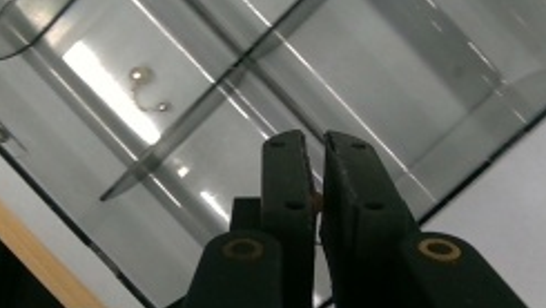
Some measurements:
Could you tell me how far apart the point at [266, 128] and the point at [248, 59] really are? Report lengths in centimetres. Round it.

2 centimetres.

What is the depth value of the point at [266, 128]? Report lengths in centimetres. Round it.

16 centimetres.

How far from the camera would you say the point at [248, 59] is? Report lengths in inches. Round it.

6 inches.

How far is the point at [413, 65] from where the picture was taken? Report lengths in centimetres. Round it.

15 centimetres.

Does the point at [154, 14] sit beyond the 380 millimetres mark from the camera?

No.

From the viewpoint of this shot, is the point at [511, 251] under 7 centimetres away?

No.

